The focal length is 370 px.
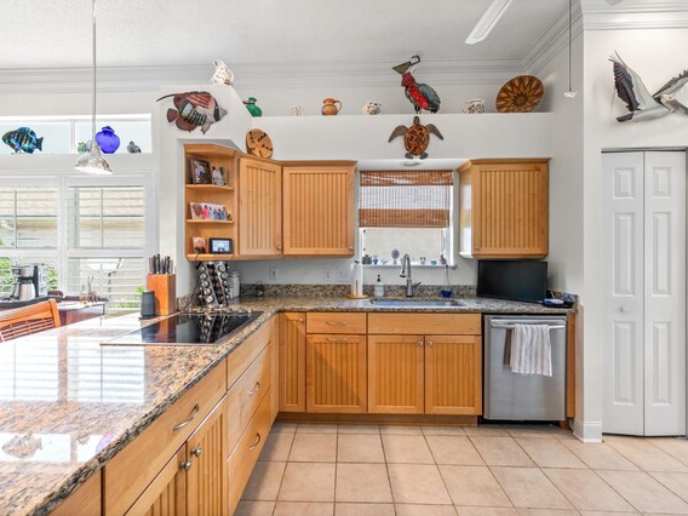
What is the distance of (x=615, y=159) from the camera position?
273 centimetres

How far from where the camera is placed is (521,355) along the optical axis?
9.09 ft

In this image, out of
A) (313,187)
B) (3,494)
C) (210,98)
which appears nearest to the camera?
(3,494)

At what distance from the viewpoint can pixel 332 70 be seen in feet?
11.4

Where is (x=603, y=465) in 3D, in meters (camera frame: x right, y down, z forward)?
(1.64, 1.31, 2.40)

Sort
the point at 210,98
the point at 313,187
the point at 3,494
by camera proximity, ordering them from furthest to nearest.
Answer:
1. the point at 313,187
2. the point at 210,98
3. the point at 3,494

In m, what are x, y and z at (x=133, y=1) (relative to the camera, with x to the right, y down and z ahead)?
(-1.48, -1.80, 2.58)

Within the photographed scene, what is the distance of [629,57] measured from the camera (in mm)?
2706

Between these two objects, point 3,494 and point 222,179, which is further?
point 222,179

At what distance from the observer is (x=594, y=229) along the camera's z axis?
8.88 feet

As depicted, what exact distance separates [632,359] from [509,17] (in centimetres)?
268

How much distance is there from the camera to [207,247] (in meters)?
2.78

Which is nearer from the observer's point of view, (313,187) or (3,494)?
(3,494)

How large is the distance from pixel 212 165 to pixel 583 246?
2.83 meters

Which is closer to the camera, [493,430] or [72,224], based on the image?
[493,430]

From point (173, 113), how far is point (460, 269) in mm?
2755

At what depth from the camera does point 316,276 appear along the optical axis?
3.56 meters

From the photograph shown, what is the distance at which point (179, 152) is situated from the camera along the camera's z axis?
268 cm

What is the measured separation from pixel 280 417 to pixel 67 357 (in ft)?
6.14

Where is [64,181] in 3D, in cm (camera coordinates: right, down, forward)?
(-274, -75, 357)

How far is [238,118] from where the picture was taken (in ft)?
9.28

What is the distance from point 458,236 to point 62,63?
4068 millimetres

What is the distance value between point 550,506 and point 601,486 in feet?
1.41
